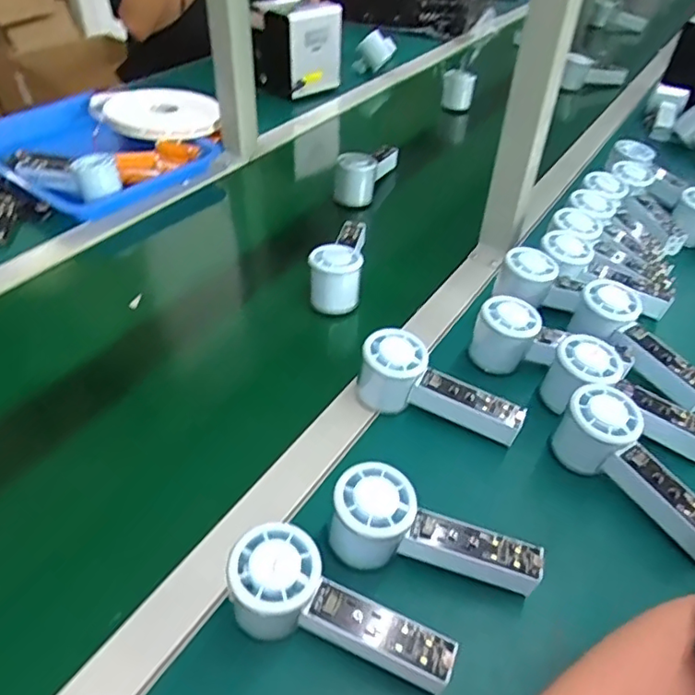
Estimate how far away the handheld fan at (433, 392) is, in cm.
53.5
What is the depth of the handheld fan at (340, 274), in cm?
69.0
